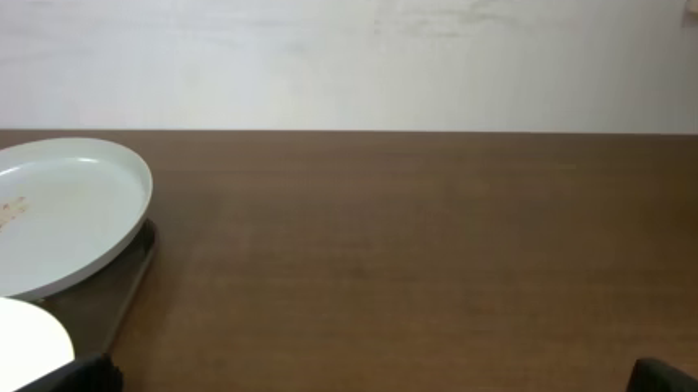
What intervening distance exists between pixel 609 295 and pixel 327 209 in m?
0.239

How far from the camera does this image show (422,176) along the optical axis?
0.528 meters

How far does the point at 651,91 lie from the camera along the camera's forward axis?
58.7cm

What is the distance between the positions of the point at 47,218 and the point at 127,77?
0.236m

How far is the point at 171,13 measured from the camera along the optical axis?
1.884 feet

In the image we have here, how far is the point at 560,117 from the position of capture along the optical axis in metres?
0.609

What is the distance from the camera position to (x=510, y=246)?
1.382 ft

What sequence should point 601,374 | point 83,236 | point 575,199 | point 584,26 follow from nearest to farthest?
1. point 601,374
2. point 83,236
3. point 575,199
4. point 584,26

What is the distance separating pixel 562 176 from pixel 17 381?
47.6 cm

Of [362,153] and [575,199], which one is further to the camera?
[362,153]

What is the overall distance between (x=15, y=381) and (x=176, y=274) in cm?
11.9

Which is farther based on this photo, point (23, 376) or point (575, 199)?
point (575, 199)

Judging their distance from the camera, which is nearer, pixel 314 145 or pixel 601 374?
pixel 601 374

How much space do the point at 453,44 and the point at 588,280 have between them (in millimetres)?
305

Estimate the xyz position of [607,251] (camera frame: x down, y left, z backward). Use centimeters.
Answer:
(4.4, -20.7, -41.2)

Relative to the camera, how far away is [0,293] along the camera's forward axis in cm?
37.6

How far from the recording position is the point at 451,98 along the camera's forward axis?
605 millimetres

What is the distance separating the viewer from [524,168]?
0.539 metres

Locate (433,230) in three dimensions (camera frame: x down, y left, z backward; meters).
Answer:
(0.029, -0.072, -0.442)

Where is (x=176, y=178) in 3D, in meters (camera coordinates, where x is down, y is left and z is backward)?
(-0.018, 0.171, -0.533)

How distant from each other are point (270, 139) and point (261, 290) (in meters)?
0.272

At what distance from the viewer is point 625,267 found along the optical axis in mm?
393

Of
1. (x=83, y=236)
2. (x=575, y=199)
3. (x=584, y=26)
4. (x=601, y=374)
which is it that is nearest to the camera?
(x=601, y=374)
